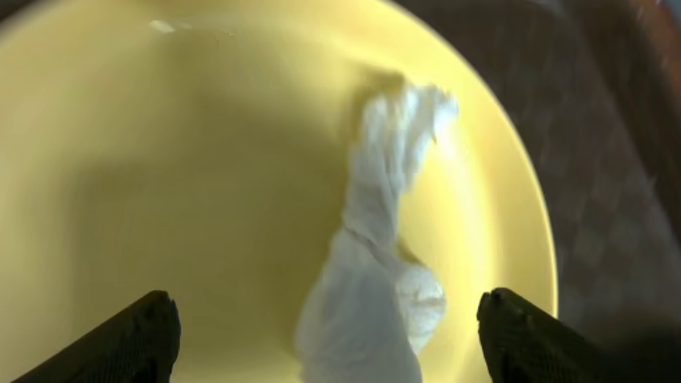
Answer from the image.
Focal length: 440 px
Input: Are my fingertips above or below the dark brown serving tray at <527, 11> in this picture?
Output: below
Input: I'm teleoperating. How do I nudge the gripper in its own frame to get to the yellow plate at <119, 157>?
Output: left 6.5 cm, up 1.1 cm, forward 5.5 cm
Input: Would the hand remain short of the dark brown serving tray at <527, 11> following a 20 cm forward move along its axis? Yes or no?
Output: no
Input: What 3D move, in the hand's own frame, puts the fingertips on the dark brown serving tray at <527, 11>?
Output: right 8.9 cm, up 4.5 cm, forward 13.1 cm
